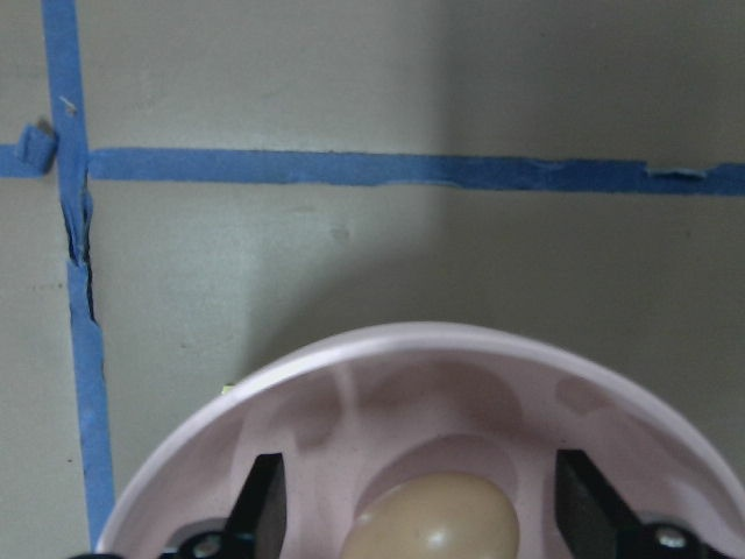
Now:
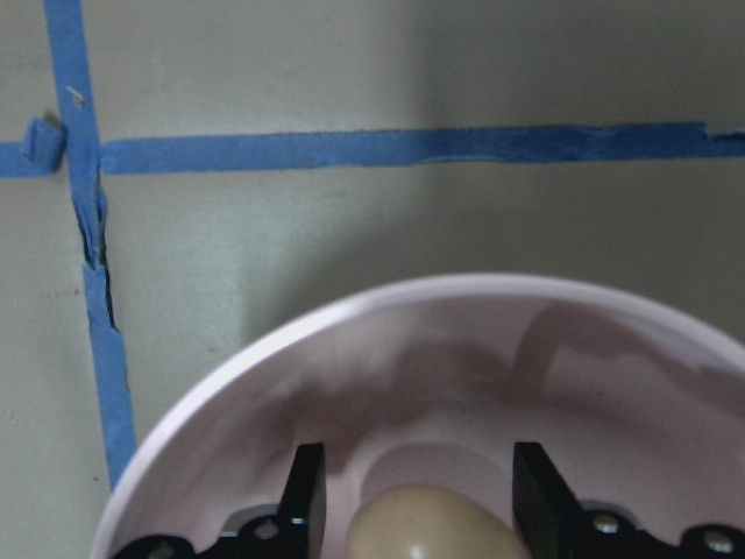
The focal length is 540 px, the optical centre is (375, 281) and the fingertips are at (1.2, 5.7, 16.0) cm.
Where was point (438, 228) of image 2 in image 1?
[398, 246]
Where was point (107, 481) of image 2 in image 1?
[80, 464]
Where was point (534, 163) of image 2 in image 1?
[489, 190]
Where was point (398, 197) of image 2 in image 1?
[362, 215]
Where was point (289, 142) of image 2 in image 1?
[263, 159]
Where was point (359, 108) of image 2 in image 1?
[329, 131]
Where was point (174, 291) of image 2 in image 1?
[151, 290]
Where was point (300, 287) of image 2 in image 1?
[269, 292]
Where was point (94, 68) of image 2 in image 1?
[87, 81]
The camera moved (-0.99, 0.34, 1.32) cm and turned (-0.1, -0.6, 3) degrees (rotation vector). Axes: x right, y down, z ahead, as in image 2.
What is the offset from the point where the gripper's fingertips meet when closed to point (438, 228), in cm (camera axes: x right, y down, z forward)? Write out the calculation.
Match in image 1: (398, 246)
Lens distortion: small
With the camera's turn undone = (398, 246) rotated by (0.1, 0.6, -3) degrees = (402, 244)
Parallax in x = 402 - 438 = -36 px
Pixels from centre = 402 - 375 = 27 px
Depth = (focal length * move right - pixels from centre * move ahead) / parallax = (540 * (-0.99) - 27 * 1.32) / (-36) = (-534.6 - 35.64) / (-36) = -570.24 / (-36) = 15.8 cm
Right of the camera = (x - centre x) * depth / focal length = (438 - 375) * 15.8 / 540 = 1.8 cm
Down from the camera = (y - centre y) * depth / focal length = (228 - 281) * 15.8 / 540 = -1.6 cm
From the fingertips = (right, down, depth) - fingertips = (1.8, -1.6, 15.8) - (1.2, 5.7, 16.0) = (0.6, -7.3, -0.2) cm
Between the fingers? no
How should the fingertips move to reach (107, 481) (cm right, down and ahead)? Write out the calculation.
Match in image 1: (80, 464)
Lens distortion: small
With the camera's turn undone = (80, 464) rotated by (0.1, 0.6, -3) degrees = (97, 477)
Parallax in x = 97 - 107 = -10 px
Pixels from centre = 97 - 375 = -278 px
Depth = (focal length * move right - pixels from centre * move ahead) / parallax = (540 * (-0.99) - (-278) * 1.32) / (-10) = (-534.6 - (-366.96)) / (-10) = -167.64 / (-10) = 16.8 cm
Right of the camera = (x - centre x) * depth / focal length = (107 - 375) * 16.8 / 540 = -8.3 cm
Down from the camera = (y - centre y) * depth / focal length = (481 - 281) * 16.8 / 540 = 6.2 cm
From the fingertips = (right, down, depth) - fingertips = (-8.3, 6.2, 16.8) - (1.2, 5.7, 16.0) = (-9.5, 0.5, 0.8) cm
Between the fingers? no
